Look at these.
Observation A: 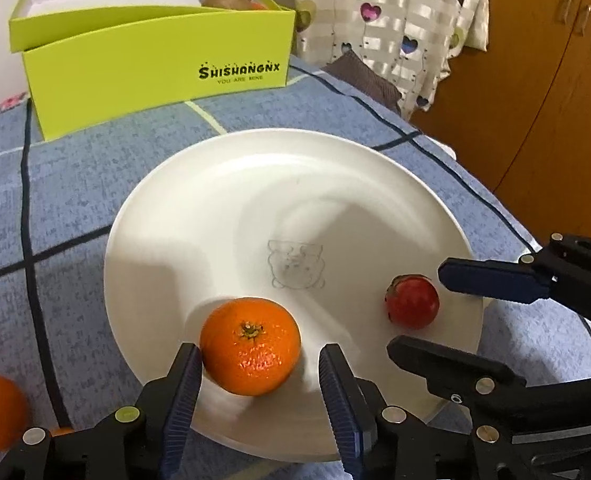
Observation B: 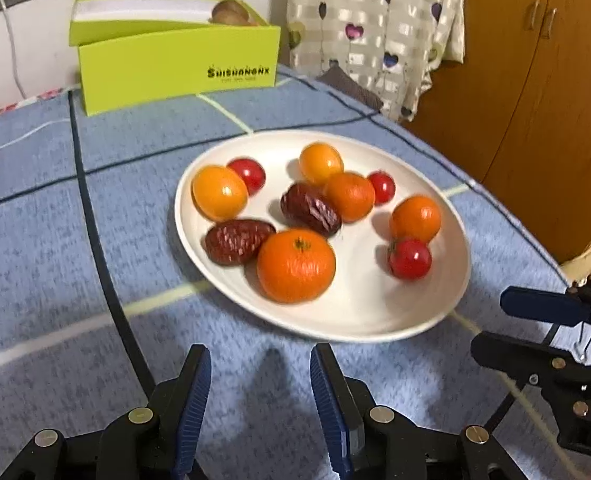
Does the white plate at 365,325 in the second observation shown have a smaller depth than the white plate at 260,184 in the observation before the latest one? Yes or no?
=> yes
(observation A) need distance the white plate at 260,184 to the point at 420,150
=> 6.9 inches
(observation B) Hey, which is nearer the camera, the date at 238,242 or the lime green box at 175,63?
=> the date
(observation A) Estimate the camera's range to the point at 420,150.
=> 11.4 inches
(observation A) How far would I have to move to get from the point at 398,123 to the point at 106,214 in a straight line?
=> 11.2 inches
